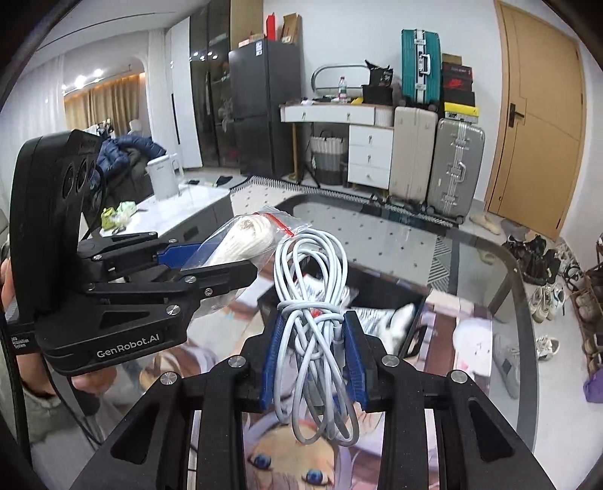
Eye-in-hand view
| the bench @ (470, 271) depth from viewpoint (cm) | 48.5 |
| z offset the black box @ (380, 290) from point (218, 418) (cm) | 25.2 |
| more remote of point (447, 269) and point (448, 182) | point (448, 182) |
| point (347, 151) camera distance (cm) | 175.8 |
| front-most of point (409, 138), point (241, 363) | point (241, 363) |
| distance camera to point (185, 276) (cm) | 11.8 |
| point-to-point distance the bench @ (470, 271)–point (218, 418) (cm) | 60.8 |
